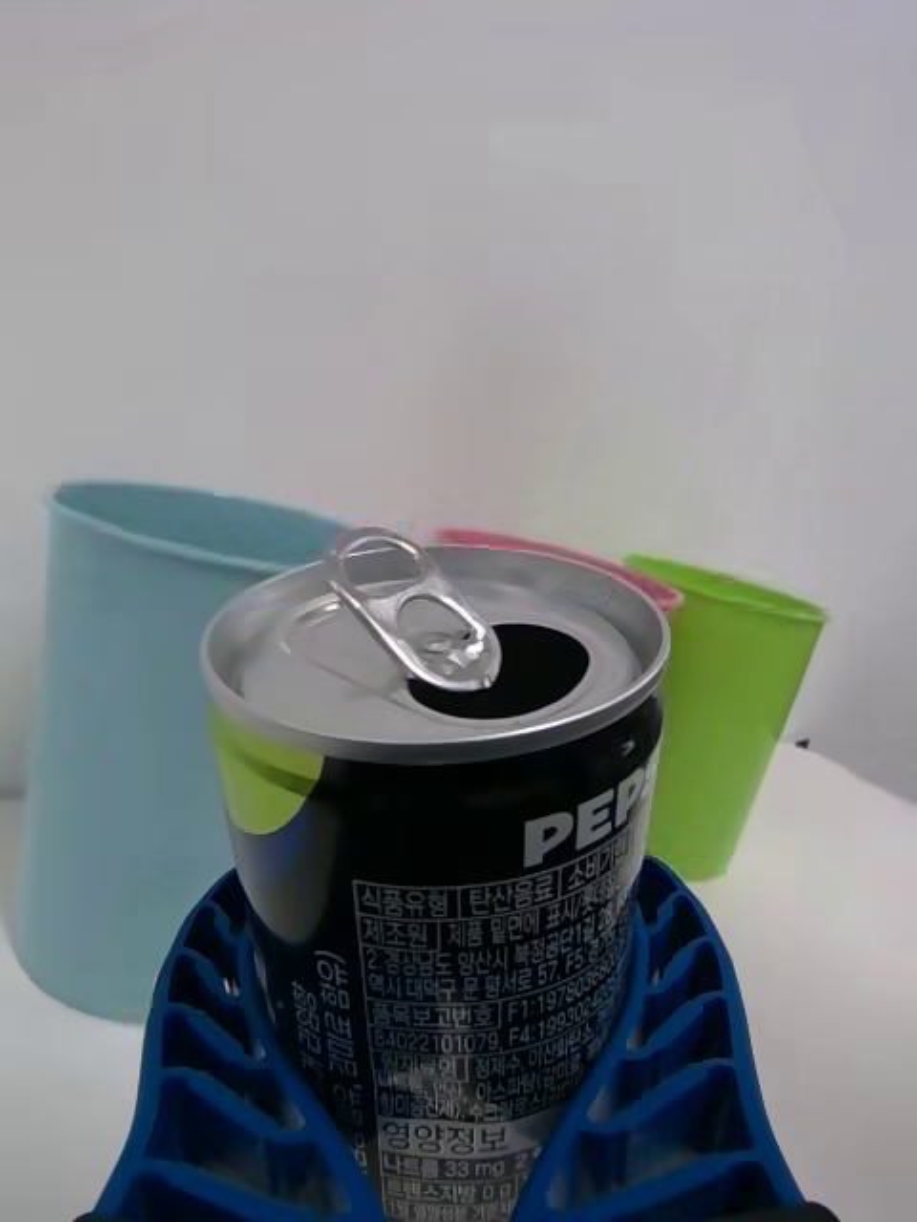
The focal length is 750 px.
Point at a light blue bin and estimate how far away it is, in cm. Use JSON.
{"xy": [115, 745], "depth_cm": 30.5}
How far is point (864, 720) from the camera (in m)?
1.051
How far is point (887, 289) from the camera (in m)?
0.756
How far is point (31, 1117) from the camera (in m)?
0.289
